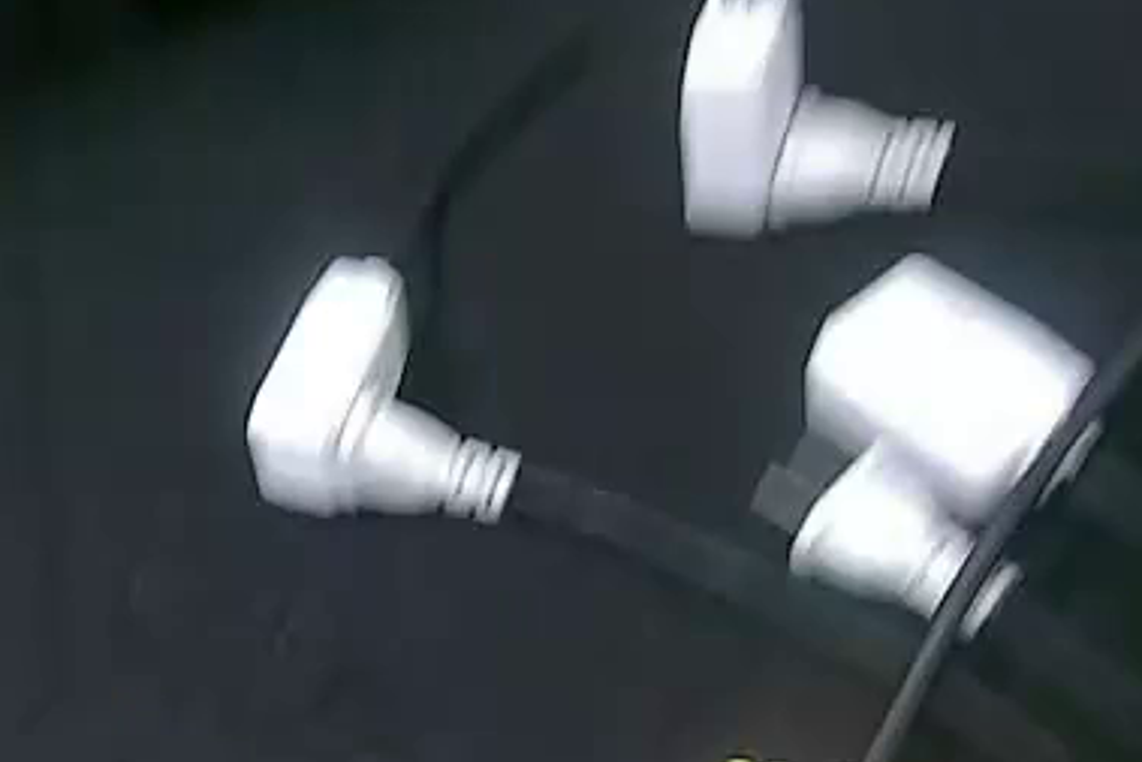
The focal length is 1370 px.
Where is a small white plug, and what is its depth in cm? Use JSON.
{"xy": [338, 447], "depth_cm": 30.0}
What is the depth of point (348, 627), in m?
0.29
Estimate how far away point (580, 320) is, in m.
0.32
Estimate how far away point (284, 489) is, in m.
0.31
